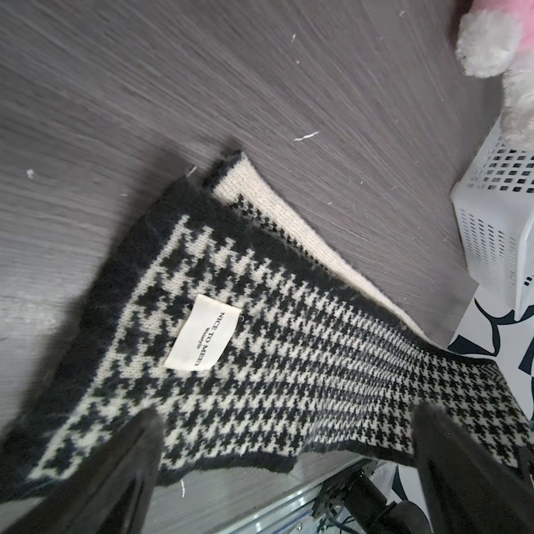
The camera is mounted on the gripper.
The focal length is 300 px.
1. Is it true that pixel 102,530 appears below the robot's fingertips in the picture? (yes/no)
Yes
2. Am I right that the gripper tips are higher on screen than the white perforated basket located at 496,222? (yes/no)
No
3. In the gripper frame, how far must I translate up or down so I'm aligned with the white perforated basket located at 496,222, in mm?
down by 38
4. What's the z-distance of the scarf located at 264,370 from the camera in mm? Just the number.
251
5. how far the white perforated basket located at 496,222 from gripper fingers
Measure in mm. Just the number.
382
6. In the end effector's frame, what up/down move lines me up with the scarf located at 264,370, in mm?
down by 103
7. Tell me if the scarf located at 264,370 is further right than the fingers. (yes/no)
No
